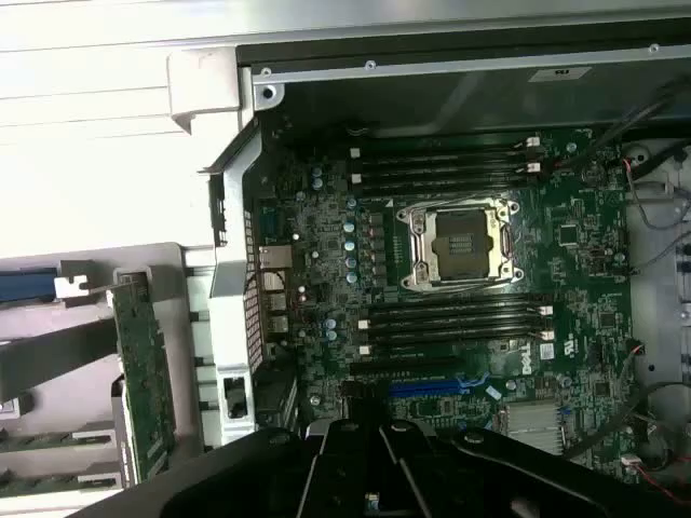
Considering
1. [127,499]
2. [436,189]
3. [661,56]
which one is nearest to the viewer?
[127,499]

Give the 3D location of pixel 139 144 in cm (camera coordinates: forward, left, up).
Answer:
(36.8, 17.8, 10.5)

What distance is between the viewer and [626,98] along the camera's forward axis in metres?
0.294

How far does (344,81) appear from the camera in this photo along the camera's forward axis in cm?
21.0

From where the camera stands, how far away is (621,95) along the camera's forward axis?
0.288 meters

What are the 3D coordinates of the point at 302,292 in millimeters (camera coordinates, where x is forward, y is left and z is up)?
(344, 33, -23)

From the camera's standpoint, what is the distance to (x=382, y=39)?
20.3 centimetres

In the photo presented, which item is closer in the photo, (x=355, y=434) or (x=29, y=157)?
(x=355, y=434)

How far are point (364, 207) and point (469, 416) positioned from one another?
0.648ft

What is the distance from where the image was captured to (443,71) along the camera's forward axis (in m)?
0.206

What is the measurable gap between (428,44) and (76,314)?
0.345 m

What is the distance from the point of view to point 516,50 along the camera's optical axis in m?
0.204

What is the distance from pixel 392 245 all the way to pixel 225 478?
284 mm

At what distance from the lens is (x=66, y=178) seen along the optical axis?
1.204ft

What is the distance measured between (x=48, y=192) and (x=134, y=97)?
112 mm

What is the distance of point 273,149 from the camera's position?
0.273 meters

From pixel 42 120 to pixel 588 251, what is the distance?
484 mm

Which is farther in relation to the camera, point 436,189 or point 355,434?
point 436,189

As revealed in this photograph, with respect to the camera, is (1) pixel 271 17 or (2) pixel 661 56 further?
(1) pixel 271 17

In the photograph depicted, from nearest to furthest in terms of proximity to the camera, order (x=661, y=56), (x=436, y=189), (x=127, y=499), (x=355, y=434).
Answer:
(x=127, y=499)
(x=355, y=434)
(x=661, y=56)
(x=436, y=189)

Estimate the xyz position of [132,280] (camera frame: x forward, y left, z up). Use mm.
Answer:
(313, 157, -12)

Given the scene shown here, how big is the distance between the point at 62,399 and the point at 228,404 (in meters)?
0.248

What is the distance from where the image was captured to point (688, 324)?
1.182 ft
